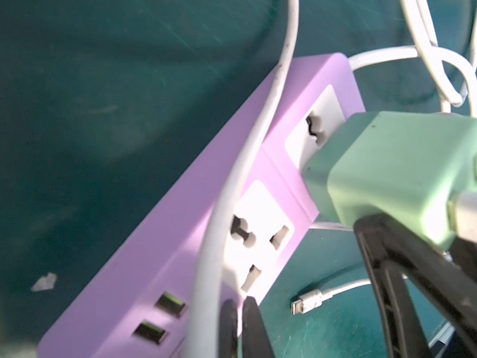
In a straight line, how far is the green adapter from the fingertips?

2.9 inches

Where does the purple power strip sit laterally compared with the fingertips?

Left 1.8 inches

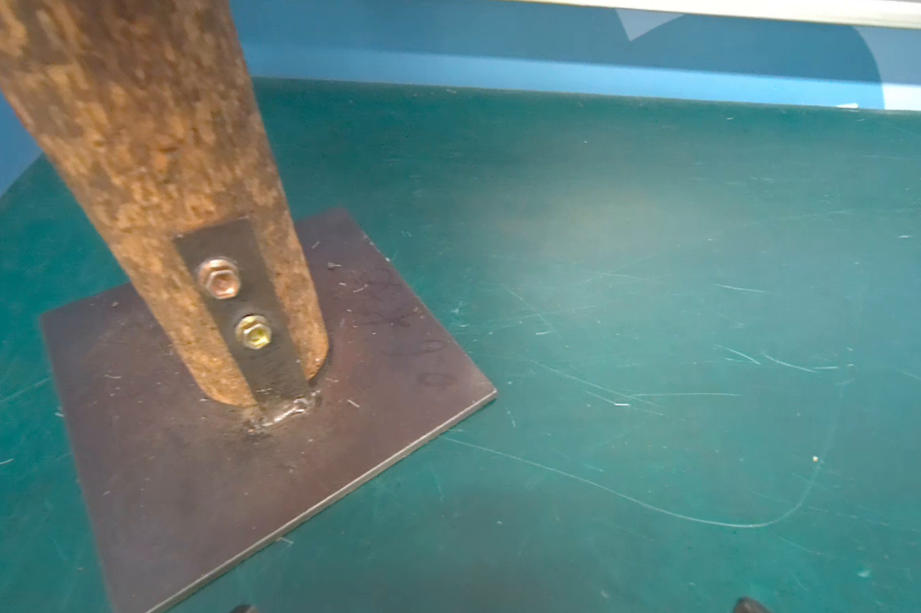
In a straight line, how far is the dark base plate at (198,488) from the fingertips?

4.7 inches

